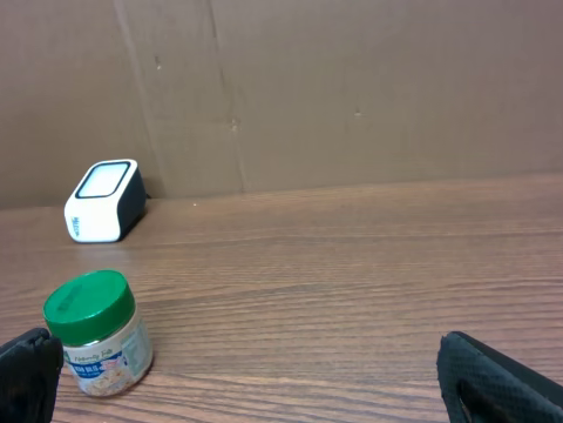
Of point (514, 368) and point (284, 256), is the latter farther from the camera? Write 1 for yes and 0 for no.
1
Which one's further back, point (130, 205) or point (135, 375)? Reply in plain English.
Probably point (130, 205).
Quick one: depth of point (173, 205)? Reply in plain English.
Looks like 0.645 metres.
